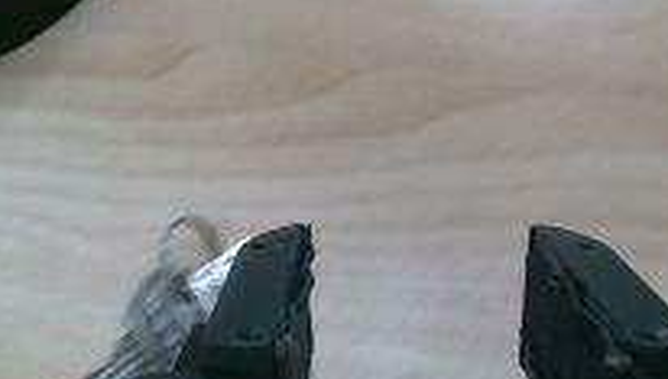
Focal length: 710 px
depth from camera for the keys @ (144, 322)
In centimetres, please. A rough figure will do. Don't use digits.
eighteen centimetres
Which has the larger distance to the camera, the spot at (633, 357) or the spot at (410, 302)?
the spot at (410, 302)
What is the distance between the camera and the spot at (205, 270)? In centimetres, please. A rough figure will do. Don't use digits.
nineteen centimetres
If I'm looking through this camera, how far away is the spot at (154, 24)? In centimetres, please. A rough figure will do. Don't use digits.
twenty-three centimetres
